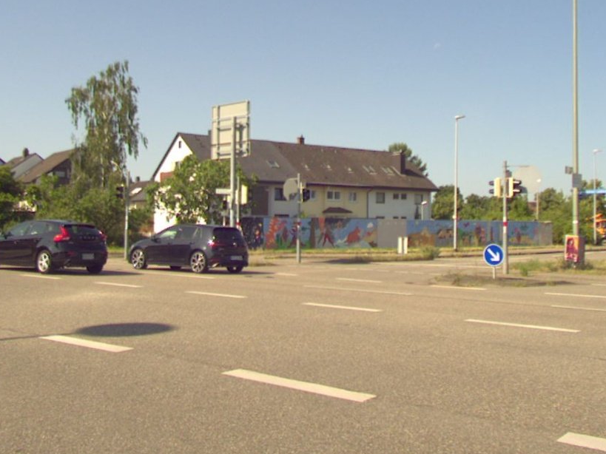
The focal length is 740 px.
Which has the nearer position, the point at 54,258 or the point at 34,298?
the point at 34,298

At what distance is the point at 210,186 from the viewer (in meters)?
44.8

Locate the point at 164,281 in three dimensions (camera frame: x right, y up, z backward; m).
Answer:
(-3.49, -1.32, -18.36)

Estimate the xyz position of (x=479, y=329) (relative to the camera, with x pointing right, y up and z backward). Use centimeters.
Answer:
(230, -130, -992)

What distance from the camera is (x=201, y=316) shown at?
10.4m

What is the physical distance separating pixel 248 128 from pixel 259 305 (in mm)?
16556

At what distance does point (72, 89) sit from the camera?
52.6 m

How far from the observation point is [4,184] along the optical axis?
47.6 m

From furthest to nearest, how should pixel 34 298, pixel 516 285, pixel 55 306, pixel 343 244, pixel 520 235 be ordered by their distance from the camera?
pixel 520 235, pixel 343 244, pixel 516 285, pixel 34 298, pixel 55 306

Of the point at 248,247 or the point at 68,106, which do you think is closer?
the point at 248,247

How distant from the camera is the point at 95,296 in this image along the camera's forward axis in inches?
508

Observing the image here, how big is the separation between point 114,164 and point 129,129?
3.99 meters

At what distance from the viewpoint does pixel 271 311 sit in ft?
36.4

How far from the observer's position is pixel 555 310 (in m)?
13.1

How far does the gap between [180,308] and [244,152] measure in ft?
56.2

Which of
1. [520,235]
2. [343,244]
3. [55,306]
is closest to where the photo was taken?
[55,306]

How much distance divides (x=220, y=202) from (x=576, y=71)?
25499 mm

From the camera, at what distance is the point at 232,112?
28.6 meters

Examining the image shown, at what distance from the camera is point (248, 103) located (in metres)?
27.9

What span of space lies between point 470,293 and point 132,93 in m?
40.9

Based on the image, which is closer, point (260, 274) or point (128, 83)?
point (260, 274)

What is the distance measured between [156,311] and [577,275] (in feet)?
58.5

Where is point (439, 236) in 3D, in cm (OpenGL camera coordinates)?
(1024, -67, -5699)
